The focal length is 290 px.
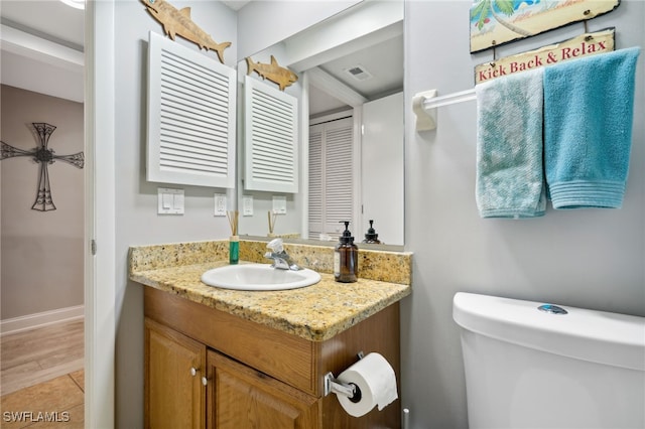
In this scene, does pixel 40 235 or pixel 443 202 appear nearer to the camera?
pixel 443 202

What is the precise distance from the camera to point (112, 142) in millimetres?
1199

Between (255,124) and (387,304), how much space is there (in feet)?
3.98

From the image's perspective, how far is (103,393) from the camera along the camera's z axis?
1.17 meters

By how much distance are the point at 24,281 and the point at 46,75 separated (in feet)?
6.25

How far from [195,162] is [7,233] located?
260cm

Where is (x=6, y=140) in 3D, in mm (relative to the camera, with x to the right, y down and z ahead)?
(-2852, -669, 2639)

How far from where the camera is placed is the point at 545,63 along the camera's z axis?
824 millimetres

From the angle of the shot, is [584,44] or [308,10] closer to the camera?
[584,44]

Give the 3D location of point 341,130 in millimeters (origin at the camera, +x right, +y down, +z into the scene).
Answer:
(80, -360, 1251)

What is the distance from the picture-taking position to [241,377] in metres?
0.83

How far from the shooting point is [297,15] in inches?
56.5

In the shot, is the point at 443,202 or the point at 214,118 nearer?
the point at 443,202

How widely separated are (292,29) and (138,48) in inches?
27.8

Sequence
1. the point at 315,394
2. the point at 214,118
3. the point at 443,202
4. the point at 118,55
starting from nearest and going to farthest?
the point at 315,394
the point at 443,202
the point at 118,55
the point at 214,118

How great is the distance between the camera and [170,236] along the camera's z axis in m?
1.39

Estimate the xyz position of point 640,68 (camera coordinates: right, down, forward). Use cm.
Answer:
(79, -36, 73)

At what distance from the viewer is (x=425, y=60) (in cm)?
103

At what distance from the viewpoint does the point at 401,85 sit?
1083 mm

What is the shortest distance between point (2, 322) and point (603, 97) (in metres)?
4.20

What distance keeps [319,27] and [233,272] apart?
3.85 feet

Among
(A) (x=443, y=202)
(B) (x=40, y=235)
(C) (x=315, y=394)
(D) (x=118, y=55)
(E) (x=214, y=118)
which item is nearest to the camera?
(C) (x=315, y=394)

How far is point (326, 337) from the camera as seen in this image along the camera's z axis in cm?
65
